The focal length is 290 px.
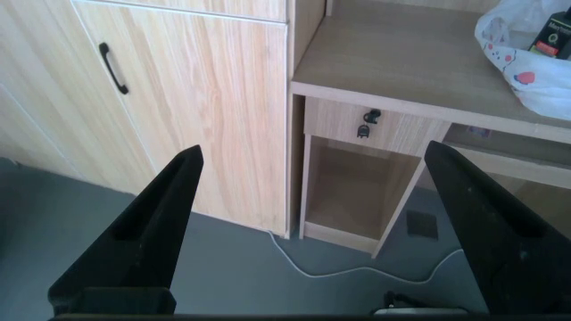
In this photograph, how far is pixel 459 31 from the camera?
71.8 centimetres

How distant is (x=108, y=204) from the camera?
1.293 metres

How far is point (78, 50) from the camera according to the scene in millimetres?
704

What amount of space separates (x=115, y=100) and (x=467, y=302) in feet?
4.208

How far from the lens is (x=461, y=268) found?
3.487 ft

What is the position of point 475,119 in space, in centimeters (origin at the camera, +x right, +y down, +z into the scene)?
(34.6, -9.2, 53.4)

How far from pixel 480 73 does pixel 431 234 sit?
0.726 m

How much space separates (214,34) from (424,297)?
40.70 inches

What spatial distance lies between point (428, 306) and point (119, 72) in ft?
3.832

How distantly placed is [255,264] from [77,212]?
83.6 cm

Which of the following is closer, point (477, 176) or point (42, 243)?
point (477, 176)

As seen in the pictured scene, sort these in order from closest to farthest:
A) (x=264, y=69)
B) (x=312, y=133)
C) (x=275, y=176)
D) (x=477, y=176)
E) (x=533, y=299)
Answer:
(x=533, y=299)
(x=477, y=176)
(x=264, y=69)
(x=312, y=133)
(x=275, y=176)

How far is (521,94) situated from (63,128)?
1.308 metres

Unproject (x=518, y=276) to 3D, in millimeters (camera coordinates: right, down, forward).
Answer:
(63, 29, 79)

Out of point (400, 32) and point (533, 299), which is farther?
point (400, 32)

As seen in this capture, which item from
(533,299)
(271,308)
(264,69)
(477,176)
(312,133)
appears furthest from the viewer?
(271,308)

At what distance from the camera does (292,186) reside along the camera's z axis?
0.884 metres

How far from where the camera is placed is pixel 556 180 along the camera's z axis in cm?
58.9

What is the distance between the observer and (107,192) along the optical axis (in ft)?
4.374

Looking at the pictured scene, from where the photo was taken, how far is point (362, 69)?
613 mm

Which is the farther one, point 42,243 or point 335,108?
point 42,243

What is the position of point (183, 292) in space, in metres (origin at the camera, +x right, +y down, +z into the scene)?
(-0.368, 0.441, 1.046)

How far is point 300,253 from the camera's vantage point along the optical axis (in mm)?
1121
